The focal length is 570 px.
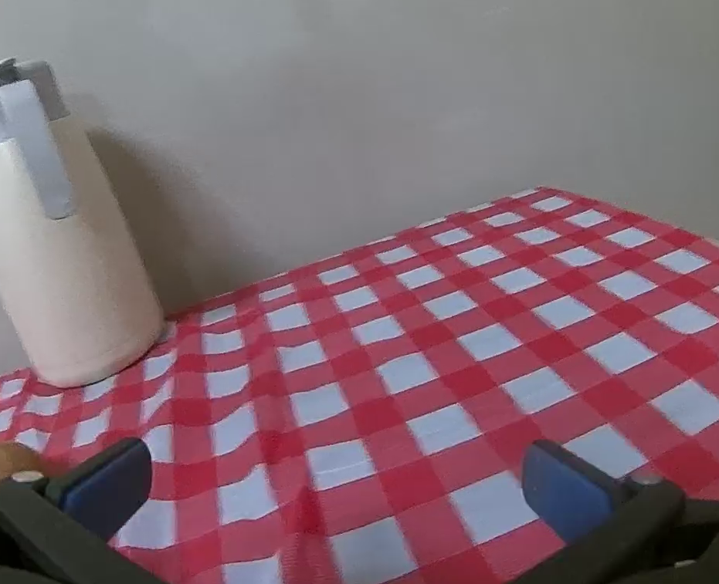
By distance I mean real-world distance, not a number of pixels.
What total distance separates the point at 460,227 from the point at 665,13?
0.429m

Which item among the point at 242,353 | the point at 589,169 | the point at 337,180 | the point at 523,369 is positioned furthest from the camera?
the point at 589,169

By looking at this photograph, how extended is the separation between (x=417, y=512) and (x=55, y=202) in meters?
0.291

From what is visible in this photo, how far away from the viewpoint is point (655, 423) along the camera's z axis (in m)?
0.238

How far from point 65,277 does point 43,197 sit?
0.079 m

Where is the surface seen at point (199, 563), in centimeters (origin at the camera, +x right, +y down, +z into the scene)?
(-7.1, 12.1, 22.9)

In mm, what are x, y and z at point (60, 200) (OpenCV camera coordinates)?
(-195, -61, 339)

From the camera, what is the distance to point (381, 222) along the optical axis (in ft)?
1.932

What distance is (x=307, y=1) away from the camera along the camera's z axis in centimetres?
50.1

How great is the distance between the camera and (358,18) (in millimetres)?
520

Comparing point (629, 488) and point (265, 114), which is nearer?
point (629, 488)

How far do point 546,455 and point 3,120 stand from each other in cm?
41.1

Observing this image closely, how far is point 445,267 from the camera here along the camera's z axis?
1.506ft

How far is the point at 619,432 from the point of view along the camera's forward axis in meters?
0.241

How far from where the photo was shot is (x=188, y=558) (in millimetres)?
235

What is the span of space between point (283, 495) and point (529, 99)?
505 mm

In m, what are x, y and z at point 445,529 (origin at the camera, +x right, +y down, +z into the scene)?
(0.036, 0.097, 0.220)

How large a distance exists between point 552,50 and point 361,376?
45.5 centimetres

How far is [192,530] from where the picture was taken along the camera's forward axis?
0.252m

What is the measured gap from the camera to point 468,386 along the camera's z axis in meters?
0.308

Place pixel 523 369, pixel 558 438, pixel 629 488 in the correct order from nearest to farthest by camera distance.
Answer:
pixel 629 488
pixel 558 438
pixel 523 369

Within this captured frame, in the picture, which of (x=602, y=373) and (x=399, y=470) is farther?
(x=602, y=373)

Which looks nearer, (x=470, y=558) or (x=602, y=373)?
(x=470, y=558)
